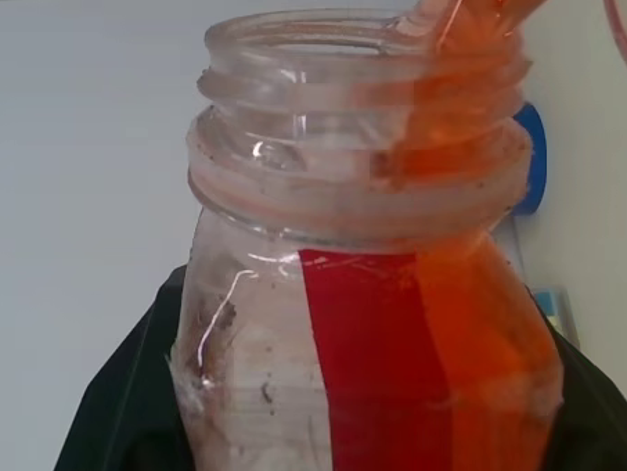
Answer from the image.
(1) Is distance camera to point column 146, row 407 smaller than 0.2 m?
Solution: yes
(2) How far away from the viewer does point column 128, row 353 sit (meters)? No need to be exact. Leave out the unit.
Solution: 0.07
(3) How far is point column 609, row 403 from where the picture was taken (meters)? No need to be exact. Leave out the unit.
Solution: 0.07
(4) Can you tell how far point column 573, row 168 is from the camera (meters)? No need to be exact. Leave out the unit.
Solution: 0.47
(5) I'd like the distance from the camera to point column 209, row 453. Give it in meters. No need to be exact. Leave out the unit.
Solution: 0.06
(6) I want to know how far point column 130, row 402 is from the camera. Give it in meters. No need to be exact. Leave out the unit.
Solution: 0.06
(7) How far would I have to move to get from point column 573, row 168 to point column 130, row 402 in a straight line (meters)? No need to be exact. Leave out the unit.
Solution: 0.48
